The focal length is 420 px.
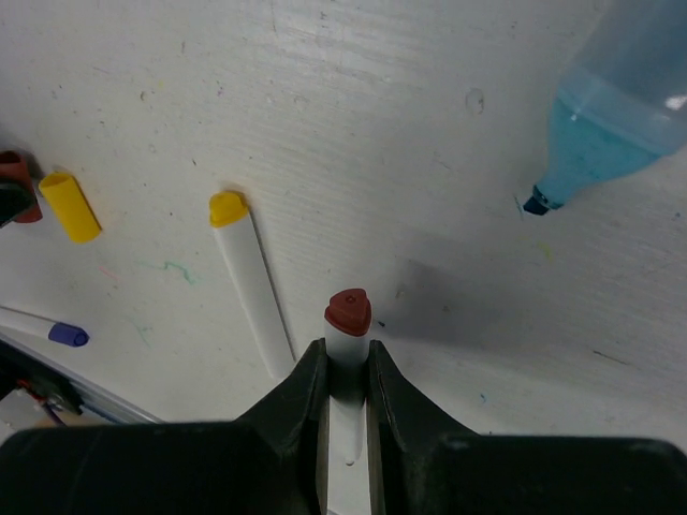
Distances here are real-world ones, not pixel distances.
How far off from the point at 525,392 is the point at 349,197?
9.0cm

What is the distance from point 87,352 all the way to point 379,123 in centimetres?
33.1

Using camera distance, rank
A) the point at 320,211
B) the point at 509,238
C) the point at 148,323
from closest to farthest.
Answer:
the point at 509,238 → the point at 320,211 → the point at 148,323

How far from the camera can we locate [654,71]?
0.210 feet

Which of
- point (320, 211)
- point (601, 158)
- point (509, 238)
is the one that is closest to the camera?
point (601, 158)

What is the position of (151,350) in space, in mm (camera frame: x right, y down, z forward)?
(-127, 55, 267)

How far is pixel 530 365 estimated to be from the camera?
5.30 inches

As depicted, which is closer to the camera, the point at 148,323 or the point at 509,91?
the point at 509,91

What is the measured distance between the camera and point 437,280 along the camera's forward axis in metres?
0.129

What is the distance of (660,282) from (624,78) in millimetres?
56

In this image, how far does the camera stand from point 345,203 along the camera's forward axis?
12.5 cm

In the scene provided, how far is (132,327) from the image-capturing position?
25.7 centimetres

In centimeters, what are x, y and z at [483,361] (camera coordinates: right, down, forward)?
(4.5, 3.3, 14.3)

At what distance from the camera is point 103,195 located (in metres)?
0.177

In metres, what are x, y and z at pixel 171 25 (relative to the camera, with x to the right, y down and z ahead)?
(-0.048, -0.063, 0.110)

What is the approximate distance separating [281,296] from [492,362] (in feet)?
0.270

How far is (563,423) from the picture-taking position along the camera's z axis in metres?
0.146

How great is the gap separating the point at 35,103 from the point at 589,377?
215 mm

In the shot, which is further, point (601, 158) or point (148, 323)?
point (148, 323)

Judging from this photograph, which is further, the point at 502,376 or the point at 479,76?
the point at 502,376

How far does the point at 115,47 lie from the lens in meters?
0.123

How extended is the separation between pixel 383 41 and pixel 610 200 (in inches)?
2.39

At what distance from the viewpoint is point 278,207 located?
13.7cm
